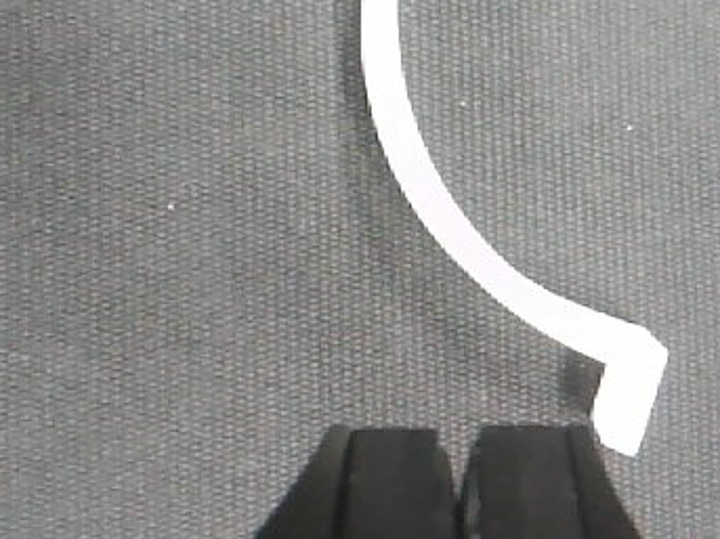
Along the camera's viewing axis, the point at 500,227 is 25 centimetres out.
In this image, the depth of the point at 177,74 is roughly 25 centimetres.
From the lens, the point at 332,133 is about 25 centimetres away.
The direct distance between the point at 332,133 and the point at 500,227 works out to 5 centimetres.
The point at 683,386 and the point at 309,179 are 11 centimetres apart.
